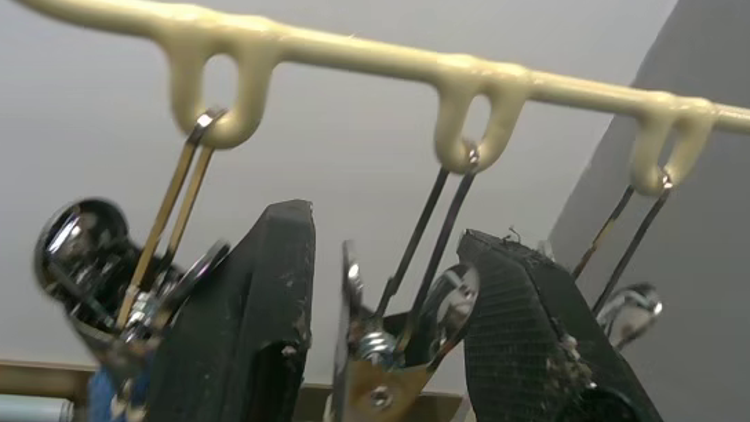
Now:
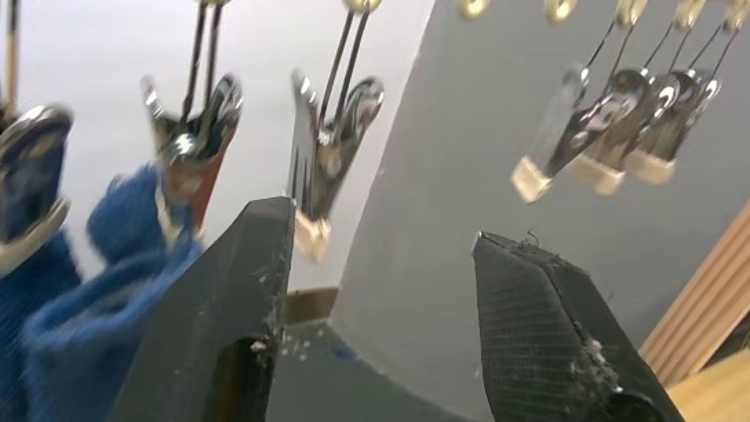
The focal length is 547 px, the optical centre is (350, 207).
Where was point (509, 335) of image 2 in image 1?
on the gripper
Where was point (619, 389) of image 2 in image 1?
on the gripper
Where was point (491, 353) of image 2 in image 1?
on the gripper
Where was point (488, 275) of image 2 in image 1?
on the gripper
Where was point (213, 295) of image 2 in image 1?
on the gripper
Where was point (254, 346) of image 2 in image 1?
on the gripper
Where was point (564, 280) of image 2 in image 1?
on the gripper
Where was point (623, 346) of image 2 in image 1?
on the gripper
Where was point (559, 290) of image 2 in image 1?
on the gripper
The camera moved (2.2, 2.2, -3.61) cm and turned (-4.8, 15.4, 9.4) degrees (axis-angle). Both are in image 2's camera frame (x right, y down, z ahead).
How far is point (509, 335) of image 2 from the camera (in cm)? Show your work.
In image 1: it moves with the camera, so can't triangulate
Depth by eye ≈ 8.4 cm
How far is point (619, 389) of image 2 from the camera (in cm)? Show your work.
In image 1: it moves with the camera, so can't triangulate
Depth by eye ≈ 6.3 cm
